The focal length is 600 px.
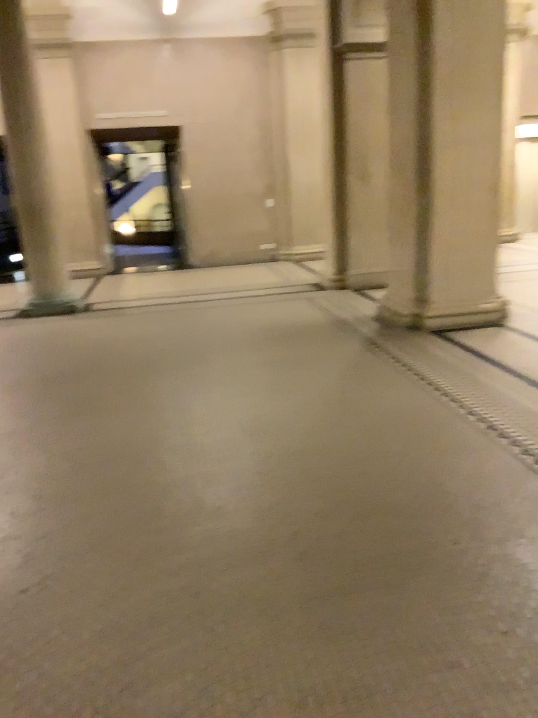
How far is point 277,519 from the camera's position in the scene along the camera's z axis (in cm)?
280

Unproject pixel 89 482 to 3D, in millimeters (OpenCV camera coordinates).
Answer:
(-965, 710, 3246)

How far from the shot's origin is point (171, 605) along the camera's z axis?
2.25m

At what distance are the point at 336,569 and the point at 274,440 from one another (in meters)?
1.34

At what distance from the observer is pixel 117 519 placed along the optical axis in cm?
286

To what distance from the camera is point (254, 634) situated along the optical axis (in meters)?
2.09

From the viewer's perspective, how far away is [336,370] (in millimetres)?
4918

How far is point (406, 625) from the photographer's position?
2082 millimetres

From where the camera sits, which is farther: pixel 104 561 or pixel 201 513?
pixel 201 513

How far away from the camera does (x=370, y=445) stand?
3.52 metres

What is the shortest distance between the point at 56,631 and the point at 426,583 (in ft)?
4.52

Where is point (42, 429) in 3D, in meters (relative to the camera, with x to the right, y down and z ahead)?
(-1.52, 0.52, 4.03)

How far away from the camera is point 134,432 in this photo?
12.8ft

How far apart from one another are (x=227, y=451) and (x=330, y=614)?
1521 mm

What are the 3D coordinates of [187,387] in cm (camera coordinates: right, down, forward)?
(-63, 28, 472)

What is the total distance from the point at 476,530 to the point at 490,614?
0.53 m

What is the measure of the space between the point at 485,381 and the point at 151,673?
10.8 feet

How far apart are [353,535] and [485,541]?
0.55m

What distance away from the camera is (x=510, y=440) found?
348 cm
